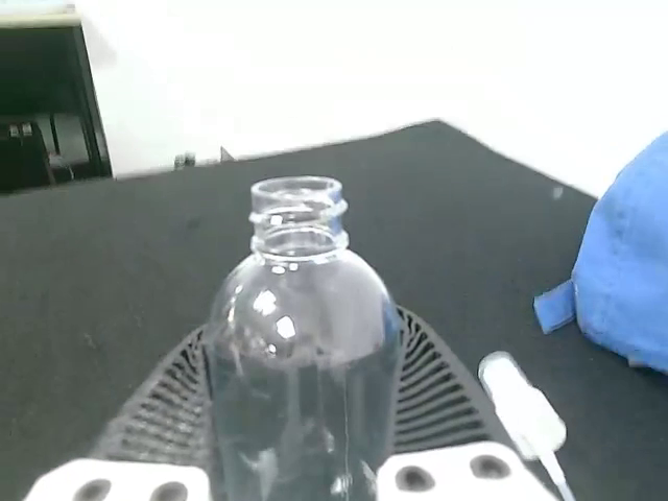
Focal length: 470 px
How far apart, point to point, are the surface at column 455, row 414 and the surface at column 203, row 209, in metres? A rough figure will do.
Approximately 0.28 metres.
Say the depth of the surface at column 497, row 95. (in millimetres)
That's 492 millimetres.
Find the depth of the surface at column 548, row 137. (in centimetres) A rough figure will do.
Depth: 45 centimetres.
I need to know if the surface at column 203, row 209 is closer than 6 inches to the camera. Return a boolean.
false
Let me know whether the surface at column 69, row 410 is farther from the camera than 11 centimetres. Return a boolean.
true
